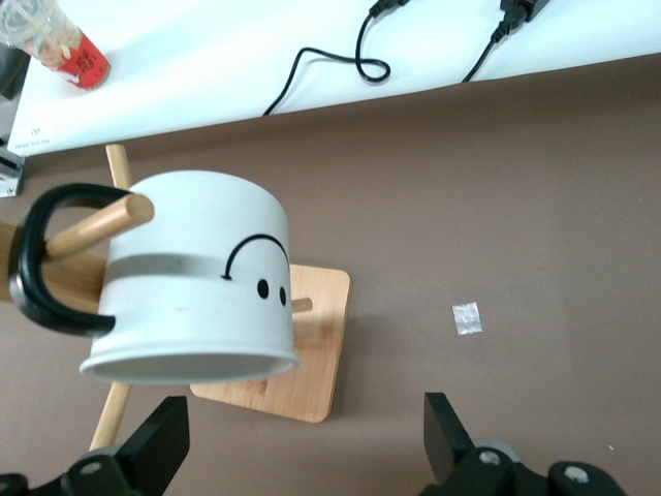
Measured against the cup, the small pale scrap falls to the right in the image.
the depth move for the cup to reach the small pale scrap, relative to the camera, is farther
